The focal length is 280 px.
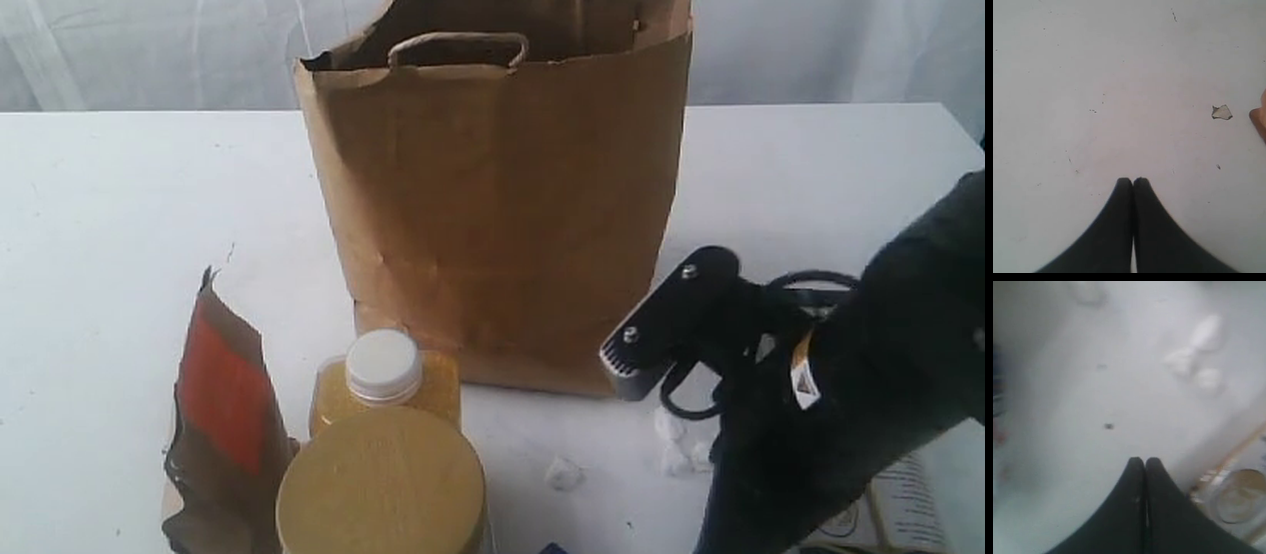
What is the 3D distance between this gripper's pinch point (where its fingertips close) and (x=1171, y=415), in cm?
9.6

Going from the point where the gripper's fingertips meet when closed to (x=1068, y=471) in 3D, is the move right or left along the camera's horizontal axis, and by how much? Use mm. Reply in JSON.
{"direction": "left", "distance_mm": 49}

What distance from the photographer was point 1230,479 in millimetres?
203

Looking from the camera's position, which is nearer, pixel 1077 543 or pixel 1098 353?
pixel 1077 543

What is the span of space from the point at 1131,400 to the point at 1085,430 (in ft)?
0.128

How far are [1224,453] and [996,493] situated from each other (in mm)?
156

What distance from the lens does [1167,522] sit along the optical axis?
7.3 centimetres

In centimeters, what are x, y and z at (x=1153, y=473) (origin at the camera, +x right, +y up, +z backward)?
(0.9, -2.0, -10.2)

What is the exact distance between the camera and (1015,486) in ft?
0.658

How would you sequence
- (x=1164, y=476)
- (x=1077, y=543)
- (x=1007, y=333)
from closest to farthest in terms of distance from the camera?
(x=1077, y=543) < (x=1164, y=476) < (x=1007, y=333)

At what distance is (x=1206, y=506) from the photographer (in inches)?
8.04

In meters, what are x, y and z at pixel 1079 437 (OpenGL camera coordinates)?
(-0.035, -0.014, -0.203)

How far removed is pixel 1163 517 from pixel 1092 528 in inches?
0.73

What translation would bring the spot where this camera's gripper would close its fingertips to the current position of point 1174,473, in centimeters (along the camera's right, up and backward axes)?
(2.8, -1.4, -9.3)

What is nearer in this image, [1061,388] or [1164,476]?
[1164,476]

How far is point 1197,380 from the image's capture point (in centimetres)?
20.2

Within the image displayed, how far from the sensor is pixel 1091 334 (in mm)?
195

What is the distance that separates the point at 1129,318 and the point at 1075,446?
9.8 cm

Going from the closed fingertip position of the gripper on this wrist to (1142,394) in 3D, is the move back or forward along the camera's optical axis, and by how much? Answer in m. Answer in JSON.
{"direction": "forward", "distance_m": 0.083}

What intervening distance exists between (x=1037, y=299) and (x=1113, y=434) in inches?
4.10

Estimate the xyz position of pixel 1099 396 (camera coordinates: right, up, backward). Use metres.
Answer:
(-0.021, 0.014, -0.201)

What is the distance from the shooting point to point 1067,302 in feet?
0.624

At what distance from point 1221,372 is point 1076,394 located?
0.353 ft

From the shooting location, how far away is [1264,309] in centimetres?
20.9

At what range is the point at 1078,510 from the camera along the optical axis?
0.683ft

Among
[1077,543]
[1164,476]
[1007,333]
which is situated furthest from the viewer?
[1007,333]

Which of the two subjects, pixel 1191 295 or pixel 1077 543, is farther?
pixel 1191 295
